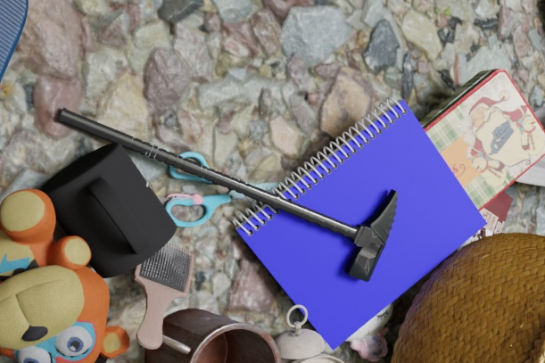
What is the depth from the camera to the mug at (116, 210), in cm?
67.5
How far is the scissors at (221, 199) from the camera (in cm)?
79.5
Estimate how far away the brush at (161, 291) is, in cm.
70.2
